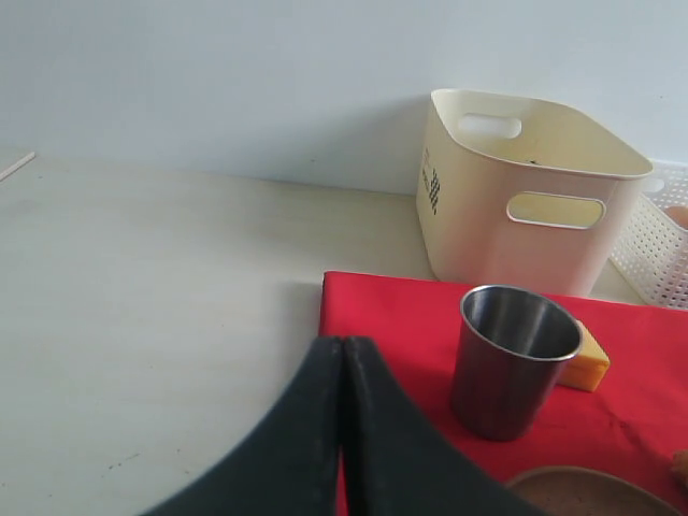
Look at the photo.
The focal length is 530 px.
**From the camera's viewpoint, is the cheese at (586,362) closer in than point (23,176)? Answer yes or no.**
yes

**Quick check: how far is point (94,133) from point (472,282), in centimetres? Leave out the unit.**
49.9

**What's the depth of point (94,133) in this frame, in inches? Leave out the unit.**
26.5

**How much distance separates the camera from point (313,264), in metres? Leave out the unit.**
0.535

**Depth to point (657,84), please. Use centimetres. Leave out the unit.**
62.2

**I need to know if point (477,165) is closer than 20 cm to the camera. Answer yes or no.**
no

